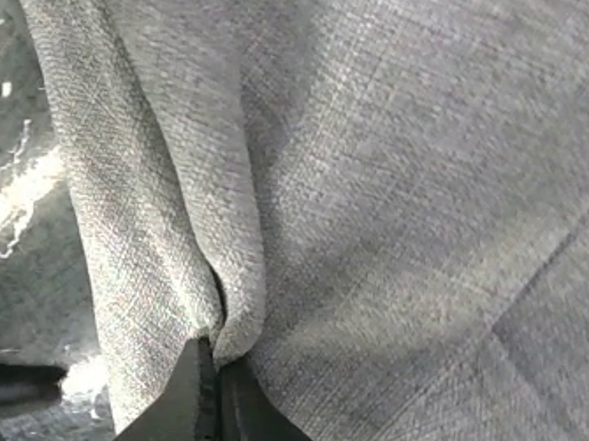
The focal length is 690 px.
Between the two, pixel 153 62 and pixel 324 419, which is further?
pixel 324 419

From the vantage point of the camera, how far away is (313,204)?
0.394ft

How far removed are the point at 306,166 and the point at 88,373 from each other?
0.315 ft

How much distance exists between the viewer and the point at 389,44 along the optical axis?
110 millimetres

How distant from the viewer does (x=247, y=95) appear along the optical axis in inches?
4.71

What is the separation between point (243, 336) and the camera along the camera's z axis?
12.9cm

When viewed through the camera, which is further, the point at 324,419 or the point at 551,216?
the point at 324,419

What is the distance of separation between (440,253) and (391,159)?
18 millimetres

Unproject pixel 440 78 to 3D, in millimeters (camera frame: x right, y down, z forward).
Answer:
(22, -22, 110)

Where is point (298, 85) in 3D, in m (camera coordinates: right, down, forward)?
(0.000, -0.022, 0.117)

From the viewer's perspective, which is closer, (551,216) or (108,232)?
(551,216)

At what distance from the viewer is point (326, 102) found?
0.12m

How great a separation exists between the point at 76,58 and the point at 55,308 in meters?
0.07

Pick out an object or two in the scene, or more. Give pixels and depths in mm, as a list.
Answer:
- napkin (449, 108): 111 mm

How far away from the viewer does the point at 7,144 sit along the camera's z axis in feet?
0.54

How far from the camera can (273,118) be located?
11.9 cm

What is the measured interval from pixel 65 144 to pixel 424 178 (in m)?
0.07

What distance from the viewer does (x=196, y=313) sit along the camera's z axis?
134 mm
